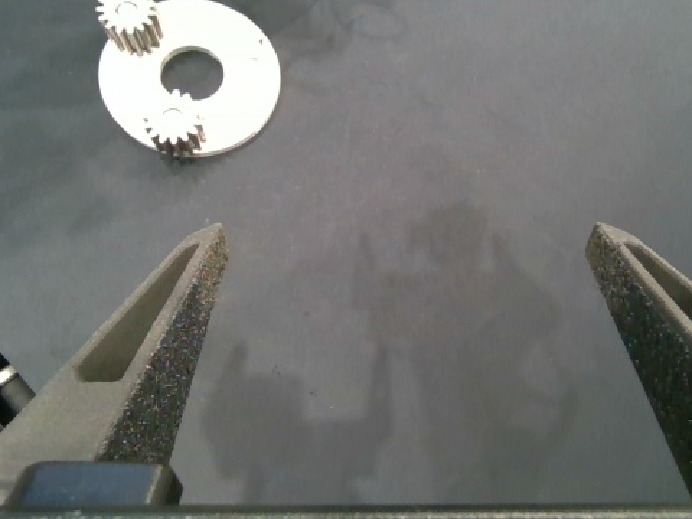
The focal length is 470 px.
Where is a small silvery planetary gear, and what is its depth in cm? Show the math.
Position in the image: (134, 29)
Endpoints: (103, 27), (160, 27)
Span in the image = 160 - 103 = 57 px
Real span: about 4.0 cm
Depth = focal length * real span / span in the image = 470 * 4.0 / 57 = 33.0 cm
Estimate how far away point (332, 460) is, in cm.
33.5
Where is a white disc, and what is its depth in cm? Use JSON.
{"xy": [205, 28], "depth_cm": 37.9}
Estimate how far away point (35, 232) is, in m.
0.34
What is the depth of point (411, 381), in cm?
35.6
